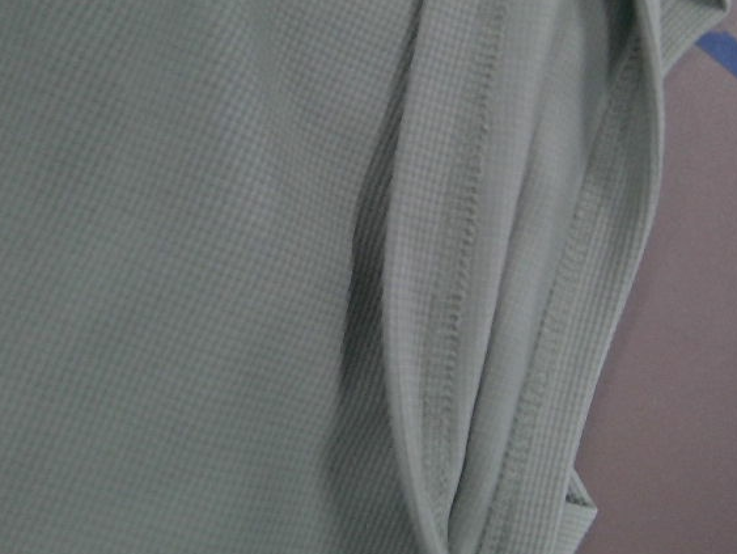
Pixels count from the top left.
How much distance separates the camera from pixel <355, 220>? About 0.156m.
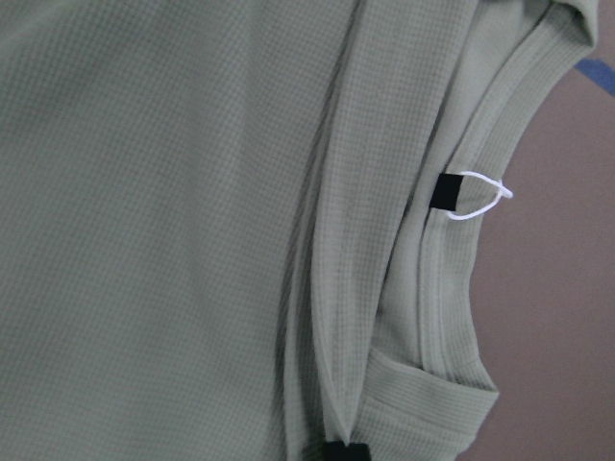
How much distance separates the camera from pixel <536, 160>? About 0.193m.
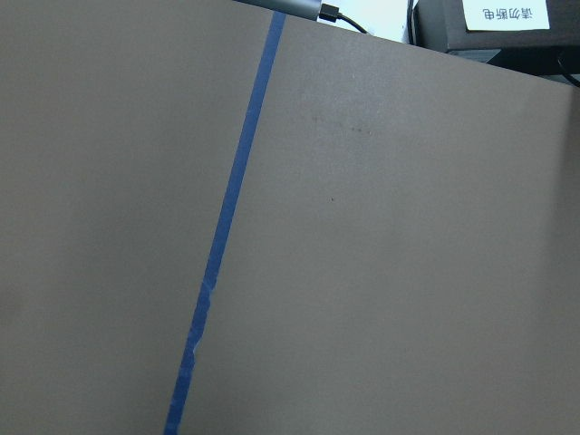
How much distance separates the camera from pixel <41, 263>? About 0.306m.
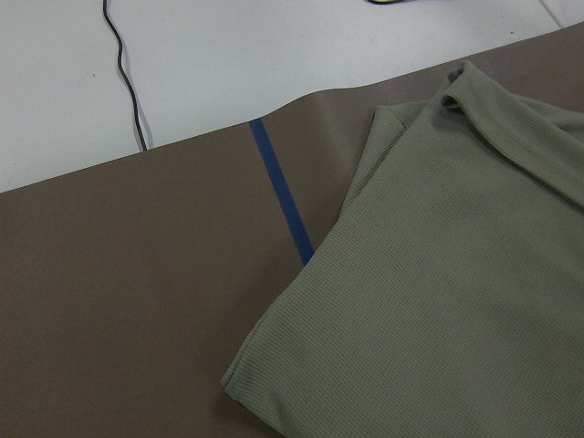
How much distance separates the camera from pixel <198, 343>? About 0.269m.
